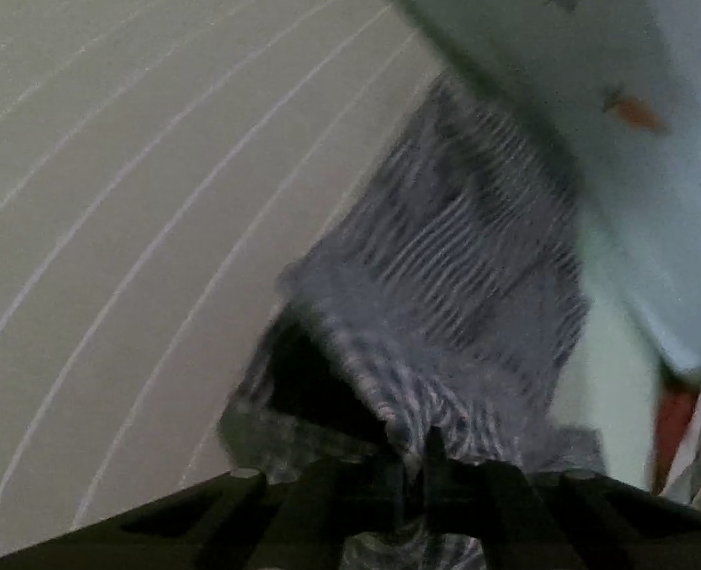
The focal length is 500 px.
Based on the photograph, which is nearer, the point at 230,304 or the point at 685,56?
the point at 230,304

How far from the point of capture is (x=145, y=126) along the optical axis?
0.785 ft

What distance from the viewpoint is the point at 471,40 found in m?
0.452

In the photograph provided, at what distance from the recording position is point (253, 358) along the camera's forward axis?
0.247 meters

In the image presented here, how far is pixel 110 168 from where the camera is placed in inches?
8.73

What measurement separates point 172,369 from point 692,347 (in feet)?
2.254

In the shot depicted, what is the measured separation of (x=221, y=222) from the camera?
0.257 meters

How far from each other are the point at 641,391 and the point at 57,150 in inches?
27.36

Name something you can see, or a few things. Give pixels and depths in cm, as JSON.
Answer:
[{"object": "pale green gridded mat", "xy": [82, 182], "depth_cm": 21.1}]

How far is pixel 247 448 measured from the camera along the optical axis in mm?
217

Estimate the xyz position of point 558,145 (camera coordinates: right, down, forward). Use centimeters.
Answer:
(22.2, -15.5, 49.1)

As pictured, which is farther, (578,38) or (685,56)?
(578,38)

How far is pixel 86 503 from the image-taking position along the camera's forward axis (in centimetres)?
17.7

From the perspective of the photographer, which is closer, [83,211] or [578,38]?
[83,211]

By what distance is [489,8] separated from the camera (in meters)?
0.428

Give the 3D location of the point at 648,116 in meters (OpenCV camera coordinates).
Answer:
(0.271, -0.163, 0.382)

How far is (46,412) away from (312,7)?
32.8cm

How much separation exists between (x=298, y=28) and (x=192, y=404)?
0.874 ft
